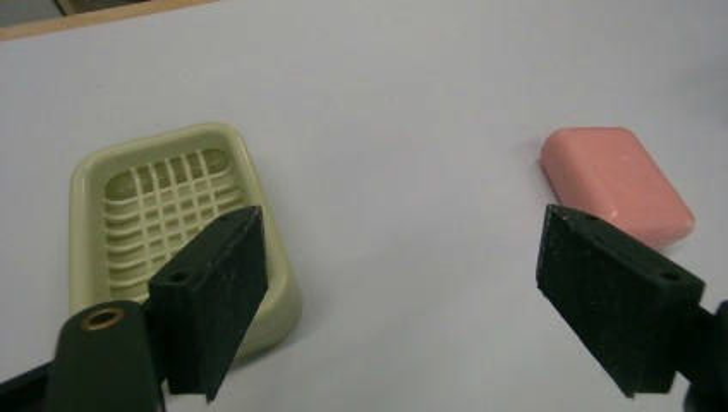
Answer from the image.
Input: I need to know which is nearer the camera, the spot at (407, 356) or the spot at (687, 256).
[1] the spot at (687, 256) [2] the spot at (407, 356)
Output: 2
Input: What is the depth value of the pink soap located at (617, 182)?
[1] 37.7 centimetres [2] 20.1 centimetres [3] 70.6 centimetres
Output: 2
Input: how far away is the spot at (694, 359) from the camera in this shot
[1] 11.2 centimetres [2] 3.5 centimetres [3] 6.2 centimetres [4] 1.9 centimetres
Output: 3
Input: The spot at (430, 117) farther than the spot at (510, 277) by?
[1] 12.2 centimetres [2] 7.0 centimetres
Output: 2
